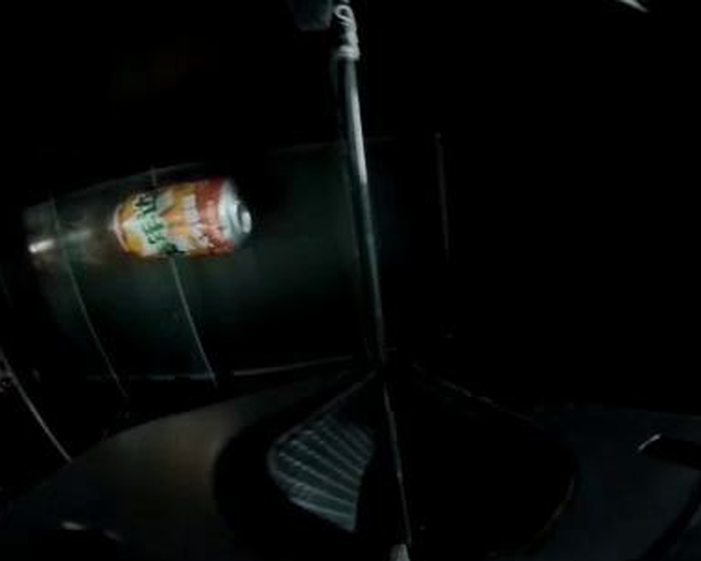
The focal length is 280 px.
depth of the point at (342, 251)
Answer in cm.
30.8

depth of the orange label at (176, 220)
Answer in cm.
19.4

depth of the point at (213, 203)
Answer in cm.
19.2

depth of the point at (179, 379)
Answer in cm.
35.6

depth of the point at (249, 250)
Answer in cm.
30.2

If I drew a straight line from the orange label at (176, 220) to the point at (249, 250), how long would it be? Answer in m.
0.111

